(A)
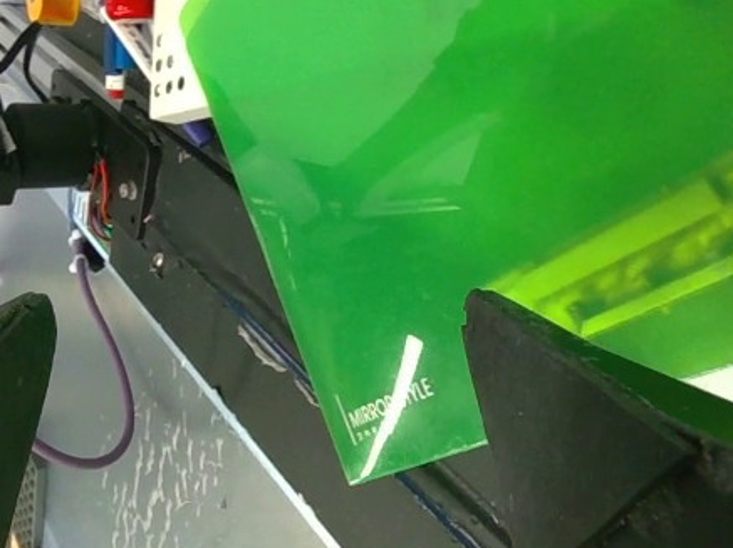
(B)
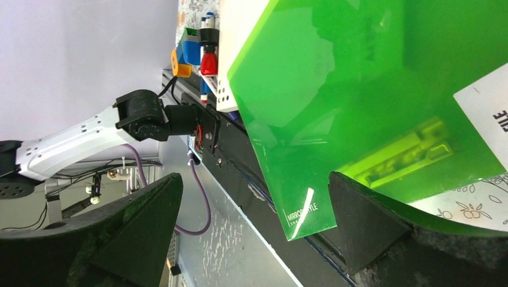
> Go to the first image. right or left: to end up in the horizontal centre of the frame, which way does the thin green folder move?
Left.
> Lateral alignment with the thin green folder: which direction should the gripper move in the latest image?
Right.
